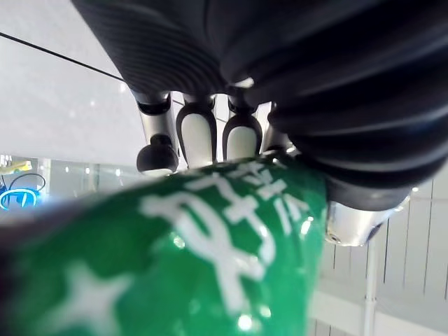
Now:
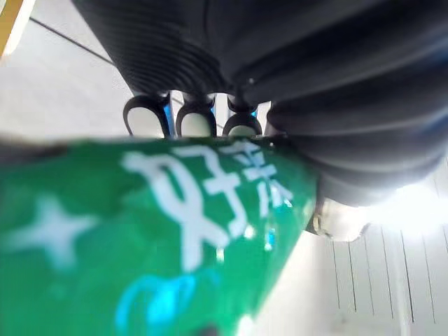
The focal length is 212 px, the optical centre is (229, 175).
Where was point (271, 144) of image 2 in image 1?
on the gripper
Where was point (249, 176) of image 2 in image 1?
moved
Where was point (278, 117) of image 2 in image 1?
on the gripper
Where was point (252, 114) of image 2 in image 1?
on the gripper
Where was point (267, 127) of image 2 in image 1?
on the gripper
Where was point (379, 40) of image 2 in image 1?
on the gripper
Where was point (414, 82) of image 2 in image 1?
on the gripper
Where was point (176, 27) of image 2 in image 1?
on the gripper
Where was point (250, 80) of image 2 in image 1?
on the gripper
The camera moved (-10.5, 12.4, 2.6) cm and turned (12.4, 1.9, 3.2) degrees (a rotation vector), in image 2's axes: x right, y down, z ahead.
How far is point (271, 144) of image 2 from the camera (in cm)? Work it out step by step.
Same point in image 1: it moves with the camera, so can't triangulate
Depth ≈ 7.4 cm
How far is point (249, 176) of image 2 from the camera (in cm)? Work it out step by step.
Same point in image 1: it moved, so can't triangulate
Depth ≈ 6.0 cm
